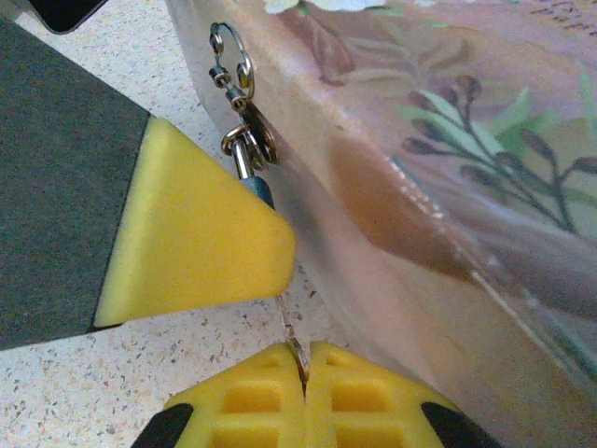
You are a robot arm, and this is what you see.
### Let me know the depth of the point at (271, 336). In centimetres, please.
approximately 16.0 cm

### the depth at the point at (147, 39) in centimetres?
approximately 31.9 cm

### Could you check which is nearer to the camera, the point at (414, 139) or the point at (245, 309)?
the point at (414, 139)

### distance from camera to the point at (53, 346) in centimetres?
approximately 18.6 cm

### How far into the scene is the point at (422, 407), counting from the camera in centimetres?
approximately 6.2 cm

### Find out if the point at (173, 121) is farther than 10 cm from the camera
Answer yes or no.
yes

### Not the pixel distance, the real one: how far is the point at (147, 39) from the point at (271, 336) in centimetres?
approximately 29.2 cm

